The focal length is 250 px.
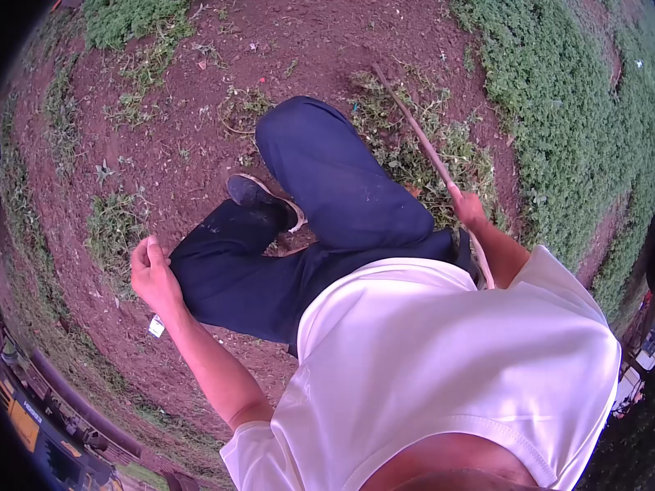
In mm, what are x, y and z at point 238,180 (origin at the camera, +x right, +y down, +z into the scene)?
(-268, -191, 701)

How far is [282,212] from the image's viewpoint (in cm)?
69.8

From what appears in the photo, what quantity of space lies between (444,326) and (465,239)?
11.30 inches

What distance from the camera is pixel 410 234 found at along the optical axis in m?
0.391

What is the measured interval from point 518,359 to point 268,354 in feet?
3.790

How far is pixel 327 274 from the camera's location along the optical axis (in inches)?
16.34

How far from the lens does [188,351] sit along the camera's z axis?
1.036 ft

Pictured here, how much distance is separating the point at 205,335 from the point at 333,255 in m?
0.262

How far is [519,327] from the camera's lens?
0.505 feet

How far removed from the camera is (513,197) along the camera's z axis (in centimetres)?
84.5

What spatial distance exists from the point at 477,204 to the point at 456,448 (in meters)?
0.555

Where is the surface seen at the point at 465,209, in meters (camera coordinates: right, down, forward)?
(0.327, -0.087, 0.528)

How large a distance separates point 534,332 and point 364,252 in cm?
30.3

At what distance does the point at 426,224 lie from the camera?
16.12 inches

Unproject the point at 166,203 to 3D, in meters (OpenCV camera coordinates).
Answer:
(-0.580, -0.147, 0.757)

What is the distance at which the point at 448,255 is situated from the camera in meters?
0.433

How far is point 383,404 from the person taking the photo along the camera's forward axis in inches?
6.61

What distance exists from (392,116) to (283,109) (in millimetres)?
448
